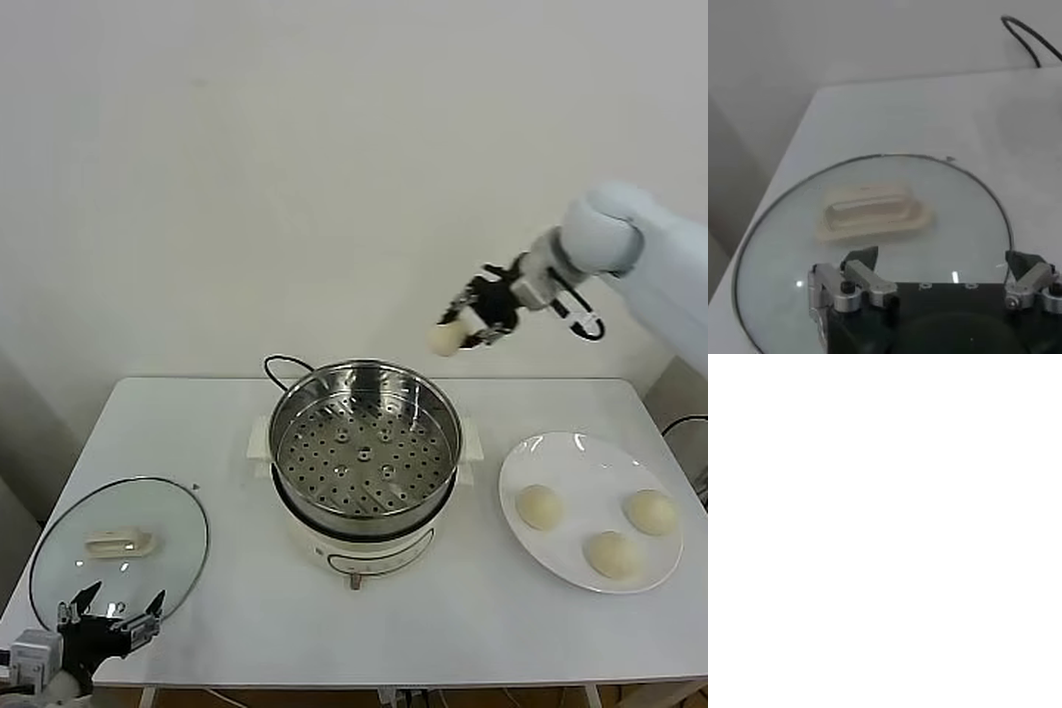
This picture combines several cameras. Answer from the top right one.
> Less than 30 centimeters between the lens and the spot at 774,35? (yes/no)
no
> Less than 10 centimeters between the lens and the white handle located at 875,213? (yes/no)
no
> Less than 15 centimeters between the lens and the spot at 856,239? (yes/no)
no
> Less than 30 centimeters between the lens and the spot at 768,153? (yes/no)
no
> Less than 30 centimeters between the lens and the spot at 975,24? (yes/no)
no
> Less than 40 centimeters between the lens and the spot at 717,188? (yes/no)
no
